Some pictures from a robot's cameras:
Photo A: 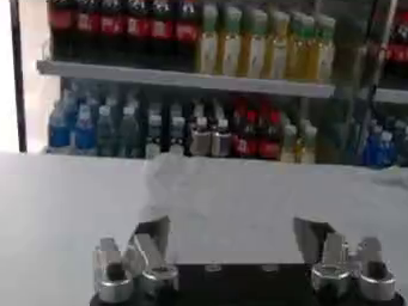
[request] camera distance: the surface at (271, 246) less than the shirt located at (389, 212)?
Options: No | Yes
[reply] Yes
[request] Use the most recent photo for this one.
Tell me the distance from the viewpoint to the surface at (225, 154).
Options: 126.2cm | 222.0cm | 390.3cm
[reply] 126.2cm
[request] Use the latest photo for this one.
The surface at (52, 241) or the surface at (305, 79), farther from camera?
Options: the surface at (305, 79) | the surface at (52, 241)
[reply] the surface at (305, 79)
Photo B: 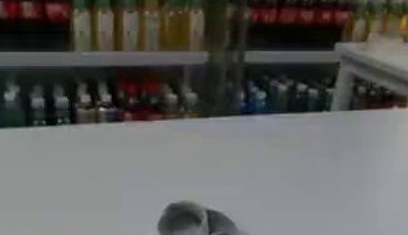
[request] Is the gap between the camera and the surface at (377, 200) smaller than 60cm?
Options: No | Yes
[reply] Yes
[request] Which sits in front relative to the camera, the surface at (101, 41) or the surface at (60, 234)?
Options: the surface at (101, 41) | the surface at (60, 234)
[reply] the surface at (60, 234)
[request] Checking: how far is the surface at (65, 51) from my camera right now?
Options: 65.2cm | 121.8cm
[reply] 121.8cm
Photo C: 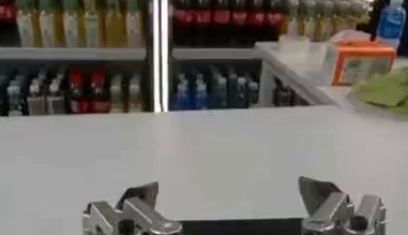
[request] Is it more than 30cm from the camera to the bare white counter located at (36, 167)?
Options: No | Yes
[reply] Yes
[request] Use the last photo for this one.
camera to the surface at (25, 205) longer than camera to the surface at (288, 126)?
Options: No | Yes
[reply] No
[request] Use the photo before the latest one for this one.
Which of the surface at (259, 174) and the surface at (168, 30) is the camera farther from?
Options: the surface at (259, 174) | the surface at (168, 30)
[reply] the surface at (168, 30)
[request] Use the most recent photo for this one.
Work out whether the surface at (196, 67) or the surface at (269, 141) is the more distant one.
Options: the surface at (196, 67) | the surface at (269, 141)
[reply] the surface at (196, 67)
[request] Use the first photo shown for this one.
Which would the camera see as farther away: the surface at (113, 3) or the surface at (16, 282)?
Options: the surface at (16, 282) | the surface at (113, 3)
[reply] the surface at (113, 3)
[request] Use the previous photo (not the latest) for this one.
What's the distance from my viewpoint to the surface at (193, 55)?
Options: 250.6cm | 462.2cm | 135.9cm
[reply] 135.9cm
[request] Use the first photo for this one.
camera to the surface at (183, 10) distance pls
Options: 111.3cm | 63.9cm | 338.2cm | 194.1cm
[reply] 111.3cm
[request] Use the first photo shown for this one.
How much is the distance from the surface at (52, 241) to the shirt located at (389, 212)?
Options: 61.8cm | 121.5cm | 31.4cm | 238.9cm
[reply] 31.4cm
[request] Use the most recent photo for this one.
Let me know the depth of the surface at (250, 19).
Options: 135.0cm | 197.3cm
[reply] 135.0cm
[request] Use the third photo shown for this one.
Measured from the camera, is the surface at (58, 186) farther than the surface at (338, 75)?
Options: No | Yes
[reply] No
